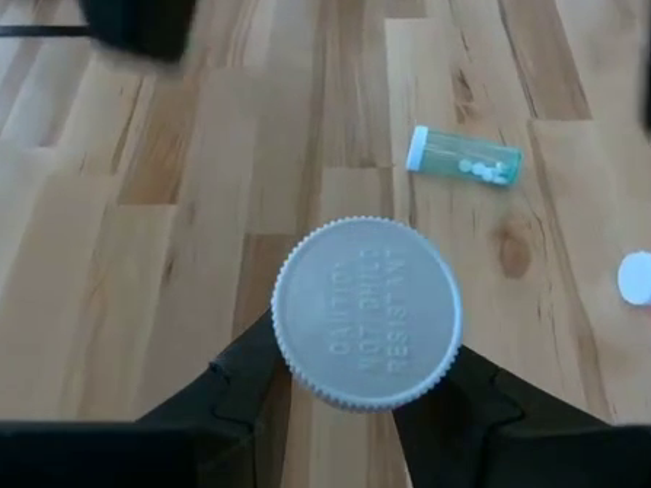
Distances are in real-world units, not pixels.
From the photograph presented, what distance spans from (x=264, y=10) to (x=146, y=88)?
11.5 cm

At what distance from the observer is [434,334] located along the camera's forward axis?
0.227 ft

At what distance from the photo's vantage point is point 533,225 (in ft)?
0.913

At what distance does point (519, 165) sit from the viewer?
0.283 metres

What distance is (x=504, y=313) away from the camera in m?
0.253

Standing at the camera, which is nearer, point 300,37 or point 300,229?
point 300,229

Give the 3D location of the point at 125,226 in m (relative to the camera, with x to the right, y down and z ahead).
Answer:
(-0.120, -0.010, 0.277)

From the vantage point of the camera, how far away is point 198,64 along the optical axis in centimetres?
34.2

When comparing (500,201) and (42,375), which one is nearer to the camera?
(42,375)

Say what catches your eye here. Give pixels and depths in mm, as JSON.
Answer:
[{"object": "pink white-capped bottle", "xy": [367, 313], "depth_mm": 70}]

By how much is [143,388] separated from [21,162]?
7.10 inches

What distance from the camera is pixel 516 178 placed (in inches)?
11.40

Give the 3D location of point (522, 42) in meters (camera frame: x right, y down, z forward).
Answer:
(0.143, -0.147, 0.351)

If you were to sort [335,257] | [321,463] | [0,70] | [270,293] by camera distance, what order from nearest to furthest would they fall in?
[335,257], [321,463], [270,293], [0,70]

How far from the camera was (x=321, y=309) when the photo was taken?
0.070 m

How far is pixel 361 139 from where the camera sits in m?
0.308

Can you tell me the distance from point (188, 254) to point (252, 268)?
39mm

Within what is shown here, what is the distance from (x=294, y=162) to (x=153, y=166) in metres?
0.091
